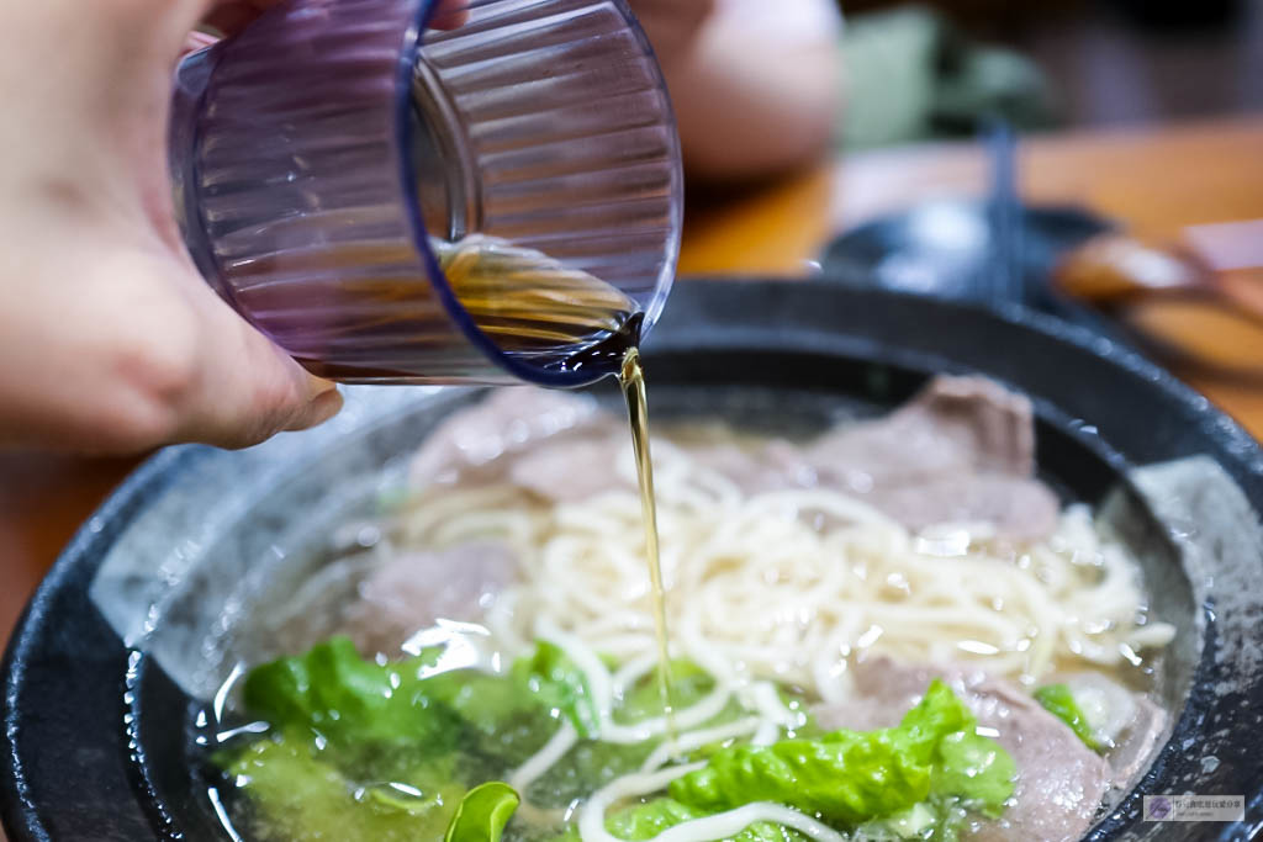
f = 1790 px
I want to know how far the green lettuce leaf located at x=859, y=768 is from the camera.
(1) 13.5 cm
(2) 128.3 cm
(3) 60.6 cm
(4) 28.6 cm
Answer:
4
